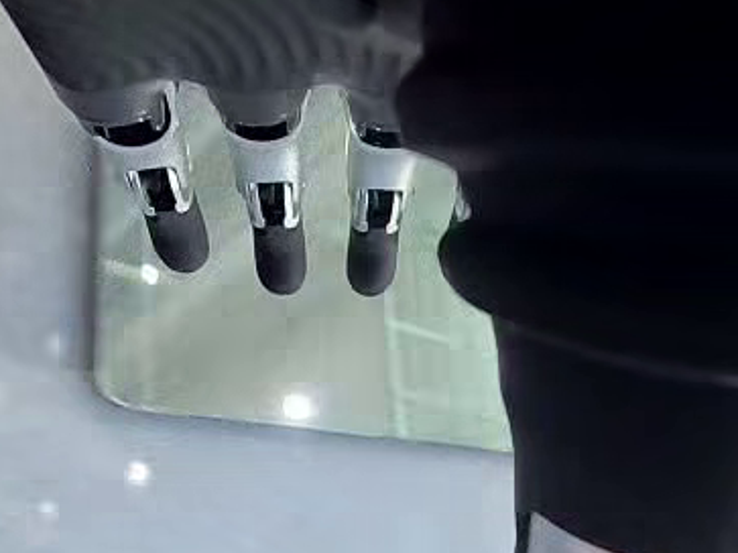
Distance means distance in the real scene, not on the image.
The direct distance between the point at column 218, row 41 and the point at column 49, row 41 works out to 2.8 centimetres.
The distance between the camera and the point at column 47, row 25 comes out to 9.0 centimetres.
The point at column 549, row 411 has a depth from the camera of 6.4 centimetres.
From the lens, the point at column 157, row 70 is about 9.3 centimetres away.
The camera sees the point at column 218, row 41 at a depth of 8.5 centimetres.
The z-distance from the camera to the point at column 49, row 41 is 9.4 centimetres.
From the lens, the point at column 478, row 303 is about 6.8 centimetres away.
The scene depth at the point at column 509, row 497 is 32.9 centimetres.
